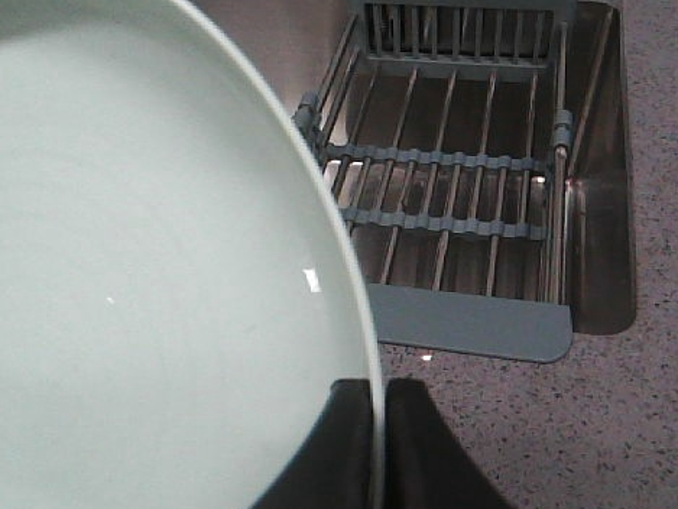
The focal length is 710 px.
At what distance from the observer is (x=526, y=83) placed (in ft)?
2.034

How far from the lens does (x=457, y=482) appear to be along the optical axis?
0.084 m

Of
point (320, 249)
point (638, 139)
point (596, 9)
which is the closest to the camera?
point (320, 249)

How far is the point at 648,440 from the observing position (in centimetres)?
30.6

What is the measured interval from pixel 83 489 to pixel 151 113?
0.279ft

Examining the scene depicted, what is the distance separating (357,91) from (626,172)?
27.2 cm

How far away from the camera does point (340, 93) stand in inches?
23.32

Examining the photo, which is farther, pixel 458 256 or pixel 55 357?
pixel 458 256

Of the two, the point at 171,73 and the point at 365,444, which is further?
the point at 171,73

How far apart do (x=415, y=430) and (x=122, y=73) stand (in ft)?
0.368

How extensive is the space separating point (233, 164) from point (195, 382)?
0.049m

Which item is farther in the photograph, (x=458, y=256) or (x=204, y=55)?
(x=458, y=256)

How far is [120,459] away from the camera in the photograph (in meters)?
0.161

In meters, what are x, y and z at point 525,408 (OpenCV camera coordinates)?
(0.085, 0.070, 0.323)

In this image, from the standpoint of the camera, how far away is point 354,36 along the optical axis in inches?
25.05

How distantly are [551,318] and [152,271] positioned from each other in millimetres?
242

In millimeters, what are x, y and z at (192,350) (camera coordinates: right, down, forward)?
(-32, 21, 160)

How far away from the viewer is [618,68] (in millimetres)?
502

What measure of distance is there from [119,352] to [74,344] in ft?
0.036

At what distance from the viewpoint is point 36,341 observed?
169mm

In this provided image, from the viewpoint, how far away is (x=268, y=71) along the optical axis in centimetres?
67.8

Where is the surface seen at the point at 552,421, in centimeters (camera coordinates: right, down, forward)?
(9.6, 7.5, 31.7)

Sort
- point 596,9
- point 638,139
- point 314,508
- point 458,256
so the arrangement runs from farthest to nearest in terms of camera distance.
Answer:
point 596,9 > point 458,256 > point 638,139 > point 314,508
